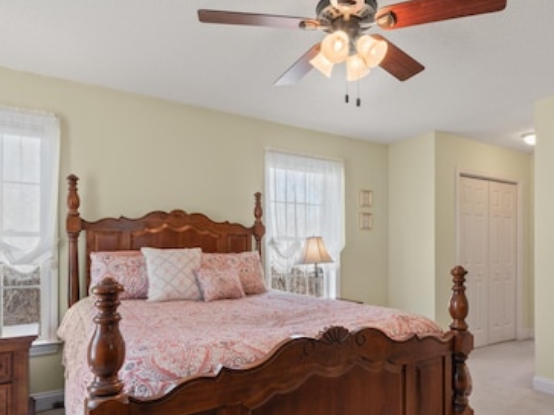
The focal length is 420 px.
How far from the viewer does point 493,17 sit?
238 centimetres

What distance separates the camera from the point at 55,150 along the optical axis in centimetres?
336

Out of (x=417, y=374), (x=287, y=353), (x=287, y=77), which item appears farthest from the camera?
(x=287, y=77)

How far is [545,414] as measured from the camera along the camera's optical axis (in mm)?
2807

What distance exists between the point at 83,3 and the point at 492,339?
16.9 ft

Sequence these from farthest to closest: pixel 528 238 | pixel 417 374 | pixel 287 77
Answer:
1. pixel 528 238
2. pixel 287 77
3. pixel 417 374

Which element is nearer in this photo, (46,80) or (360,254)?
(46,80)

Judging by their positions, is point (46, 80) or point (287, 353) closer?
point (287, 353)

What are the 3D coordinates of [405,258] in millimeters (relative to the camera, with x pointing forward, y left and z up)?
(4784, -1524, -613)

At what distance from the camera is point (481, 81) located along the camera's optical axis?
325 cm

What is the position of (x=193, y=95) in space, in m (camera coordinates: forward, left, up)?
(3.71, 0.69, 0.93)

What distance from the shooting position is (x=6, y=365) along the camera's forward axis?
261 centimetres

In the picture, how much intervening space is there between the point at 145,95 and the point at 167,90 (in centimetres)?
24

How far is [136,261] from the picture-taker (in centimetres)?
320

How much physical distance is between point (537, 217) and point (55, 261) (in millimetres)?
4061

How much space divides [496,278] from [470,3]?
419 centimetres

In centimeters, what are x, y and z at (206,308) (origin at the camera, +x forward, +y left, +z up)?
(257, 43, -64)

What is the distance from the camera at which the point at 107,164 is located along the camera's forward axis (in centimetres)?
358

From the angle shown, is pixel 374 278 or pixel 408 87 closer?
pixel 408 87

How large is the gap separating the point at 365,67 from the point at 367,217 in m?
2.95

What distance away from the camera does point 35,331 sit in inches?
124

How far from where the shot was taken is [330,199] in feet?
15.2

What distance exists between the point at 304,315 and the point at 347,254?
2.66 meters
